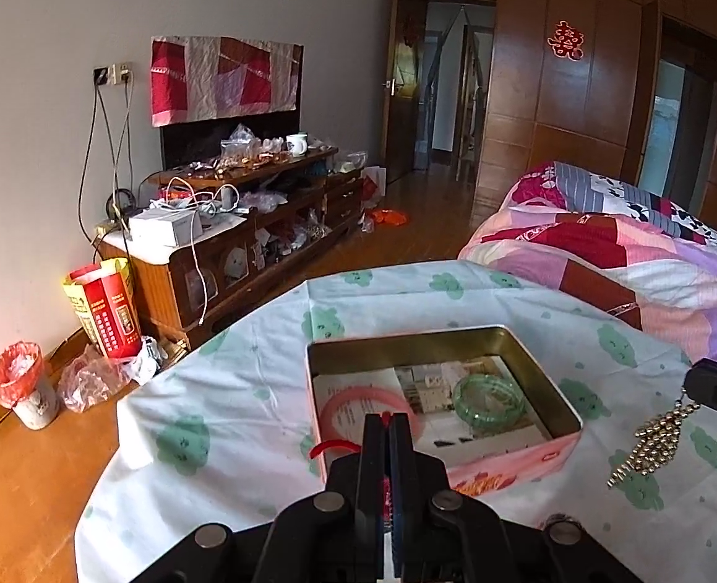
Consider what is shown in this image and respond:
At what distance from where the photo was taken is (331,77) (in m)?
2.24

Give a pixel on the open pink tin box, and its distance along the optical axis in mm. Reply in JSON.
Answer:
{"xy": [505, 466], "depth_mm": 225}

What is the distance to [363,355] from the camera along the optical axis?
343mm

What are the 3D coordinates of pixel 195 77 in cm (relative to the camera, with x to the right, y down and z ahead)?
(-63.9, -84.4, 121.6)

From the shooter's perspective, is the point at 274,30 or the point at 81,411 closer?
the point at 81,411

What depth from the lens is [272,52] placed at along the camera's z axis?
5.068 feet

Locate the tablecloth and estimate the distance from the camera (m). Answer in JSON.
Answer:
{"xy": [227, 394], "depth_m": 0.310}

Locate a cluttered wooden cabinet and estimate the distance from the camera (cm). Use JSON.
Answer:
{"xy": [247, 241], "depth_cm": 144.4}

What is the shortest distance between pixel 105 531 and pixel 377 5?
337.0 cm

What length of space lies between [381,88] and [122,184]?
7.815 feet

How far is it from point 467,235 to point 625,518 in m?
2.41

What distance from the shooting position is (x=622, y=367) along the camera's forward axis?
0.36 m

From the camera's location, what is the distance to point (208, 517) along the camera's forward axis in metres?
0.20

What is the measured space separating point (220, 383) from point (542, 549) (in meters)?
0.31

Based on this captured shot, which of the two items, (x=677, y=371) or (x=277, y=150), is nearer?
(x=677, y=371)

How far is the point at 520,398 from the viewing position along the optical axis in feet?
1.00

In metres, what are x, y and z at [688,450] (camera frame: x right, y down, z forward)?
(0.323, 0.147, 0.242)

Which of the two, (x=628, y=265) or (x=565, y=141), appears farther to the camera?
(x=565, y=141)

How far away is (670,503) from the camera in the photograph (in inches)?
7.87

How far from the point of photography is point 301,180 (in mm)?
1849

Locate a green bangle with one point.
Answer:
(489, 397)
